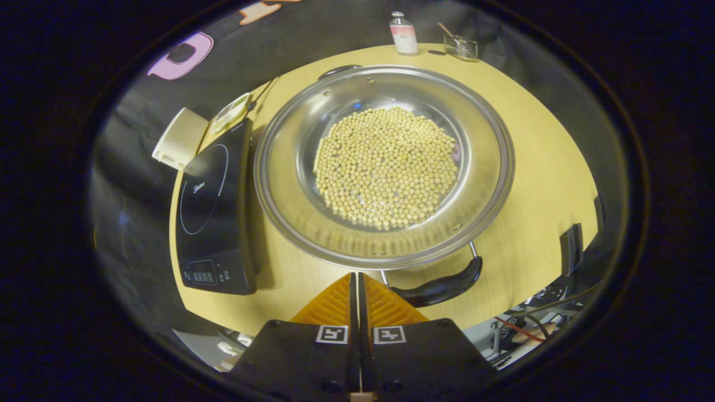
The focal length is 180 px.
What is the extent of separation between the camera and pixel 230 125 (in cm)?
35.9

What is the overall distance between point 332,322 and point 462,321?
0.598ft

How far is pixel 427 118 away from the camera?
0.696 feet

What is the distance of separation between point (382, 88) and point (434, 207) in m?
0.208

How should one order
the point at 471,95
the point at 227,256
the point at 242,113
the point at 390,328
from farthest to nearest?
the point at 242,113 > the point at 227,256 > the point at 471,95 > the point at 390,328

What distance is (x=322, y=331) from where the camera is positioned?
60mm

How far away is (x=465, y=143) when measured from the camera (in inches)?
7.28

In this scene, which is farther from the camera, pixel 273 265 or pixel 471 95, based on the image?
pixel 273 265

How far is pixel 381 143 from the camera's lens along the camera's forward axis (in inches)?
8.65

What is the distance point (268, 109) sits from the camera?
33.1 cm

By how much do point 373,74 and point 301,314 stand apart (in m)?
0.309

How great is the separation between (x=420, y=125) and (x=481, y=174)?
112 mm

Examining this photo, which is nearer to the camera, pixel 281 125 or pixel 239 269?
pixel 239 269

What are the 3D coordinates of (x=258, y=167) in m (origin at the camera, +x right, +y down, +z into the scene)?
(-0.122, -0.052, 0.191)

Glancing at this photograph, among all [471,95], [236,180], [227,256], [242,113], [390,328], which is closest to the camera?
[390,328]

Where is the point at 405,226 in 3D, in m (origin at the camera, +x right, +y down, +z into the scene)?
(0.052, 0.026, 0.189)

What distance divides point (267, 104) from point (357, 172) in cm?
35.3

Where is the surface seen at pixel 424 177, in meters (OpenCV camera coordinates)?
(0.079, -0.037, 0.198)

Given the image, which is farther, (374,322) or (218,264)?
(218,264)

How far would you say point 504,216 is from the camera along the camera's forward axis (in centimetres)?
16.9

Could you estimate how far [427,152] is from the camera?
204mm

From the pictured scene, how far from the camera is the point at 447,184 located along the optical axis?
190mm

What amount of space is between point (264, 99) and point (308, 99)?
0.914 ft
